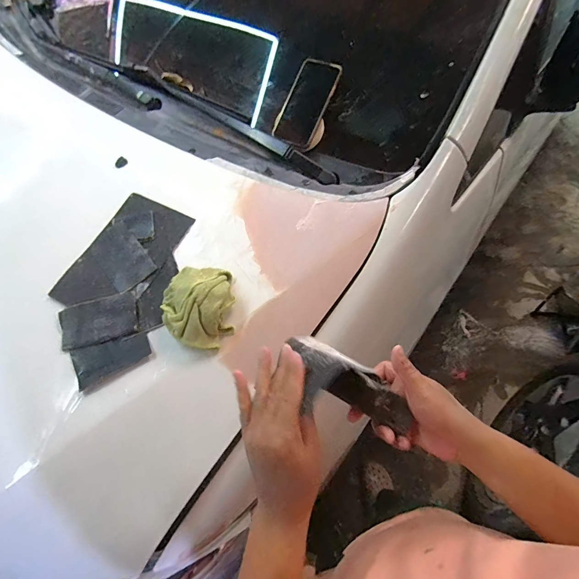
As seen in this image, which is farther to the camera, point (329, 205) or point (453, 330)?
point (453, 330)

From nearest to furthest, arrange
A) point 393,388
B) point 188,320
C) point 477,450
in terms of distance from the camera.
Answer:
point 477,450 → point 393,388 → point 188,320

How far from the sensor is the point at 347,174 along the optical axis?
0.670 metres

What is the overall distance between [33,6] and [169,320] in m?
1.140

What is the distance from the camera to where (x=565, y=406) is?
3.809 feet

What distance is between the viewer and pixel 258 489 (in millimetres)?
357

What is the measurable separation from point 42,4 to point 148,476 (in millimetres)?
1299

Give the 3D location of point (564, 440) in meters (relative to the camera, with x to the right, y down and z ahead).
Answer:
(0.784, 0.432, 0.991)

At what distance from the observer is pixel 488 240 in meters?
2.541

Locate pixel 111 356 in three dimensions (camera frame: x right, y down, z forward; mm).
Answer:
(-265, 100, 519)

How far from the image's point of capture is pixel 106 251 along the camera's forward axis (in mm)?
582

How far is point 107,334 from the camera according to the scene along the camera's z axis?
1.737 feet

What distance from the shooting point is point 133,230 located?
59.6cm

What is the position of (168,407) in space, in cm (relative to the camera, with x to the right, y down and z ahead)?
(-17.6, 17.2, 50.4)

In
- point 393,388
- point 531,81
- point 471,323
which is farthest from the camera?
point 471,323

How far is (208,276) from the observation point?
521 millimetres

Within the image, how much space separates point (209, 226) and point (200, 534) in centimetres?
47.6

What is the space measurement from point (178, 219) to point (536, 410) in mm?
1417

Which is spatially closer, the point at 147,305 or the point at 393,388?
the point at 393,388

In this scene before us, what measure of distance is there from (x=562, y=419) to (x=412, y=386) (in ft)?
3.608

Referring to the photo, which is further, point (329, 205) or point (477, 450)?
point (329, 205)

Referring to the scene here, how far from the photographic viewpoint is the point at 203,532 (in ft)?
1.670

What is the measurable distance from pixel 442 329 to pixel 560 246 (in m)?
1.229
